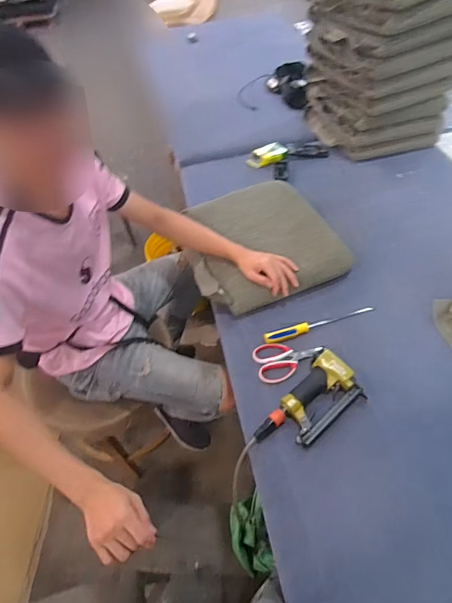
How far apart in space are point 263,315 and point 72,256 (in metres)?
0.50

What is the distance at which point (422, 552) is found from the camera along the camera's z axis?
0.68 meters

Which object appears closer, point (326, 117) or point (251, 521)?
point (251, 521)

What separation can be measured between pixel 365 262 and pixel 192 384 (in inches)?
23.88

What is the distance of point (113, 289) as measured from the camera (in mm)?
1108

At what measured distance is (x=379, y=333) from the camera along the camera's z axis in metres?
0.96

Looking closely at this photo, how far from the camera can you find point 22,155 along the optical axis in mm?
666

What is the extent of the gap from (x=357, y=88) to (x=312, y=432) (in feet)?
3.81

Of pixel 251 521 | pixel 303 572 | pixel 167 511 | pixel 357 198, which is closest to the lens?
pixel 303 572

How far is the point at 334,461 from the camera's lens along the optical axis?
773 mm

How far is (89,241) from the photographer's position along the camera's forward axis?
0.95 metres

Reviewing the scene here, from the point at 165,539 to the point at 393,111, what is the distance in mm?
1792

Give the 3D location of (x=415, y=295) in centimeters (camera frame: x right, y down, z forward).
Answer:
(51.5, -1.9, 101.9)

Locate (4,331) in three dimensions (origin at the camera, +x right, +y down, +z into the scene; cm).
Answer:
(-42.9, 5.7, 74.2)

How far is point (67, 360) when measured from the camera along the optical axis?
1033mm

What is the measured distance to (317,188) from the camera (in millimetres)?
1350

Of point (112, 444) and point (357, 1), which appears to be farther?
point (112, 444)

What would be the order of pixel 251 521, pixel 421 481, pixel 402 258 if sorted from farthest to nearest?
1. pixel 402 258
2. pixel 251 521
3. pixel 421 481

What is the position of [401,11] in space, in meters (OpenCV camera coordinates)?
(0.537, -0.887, 1.110)

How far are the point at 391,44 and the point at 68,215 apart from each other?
3.746 feet

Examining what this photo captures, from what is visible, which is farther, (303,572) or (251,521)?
(251,521)

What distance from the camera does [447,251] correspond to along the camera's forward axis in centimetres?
108.3

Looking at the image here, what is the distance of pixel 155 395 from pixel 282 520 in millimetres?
443
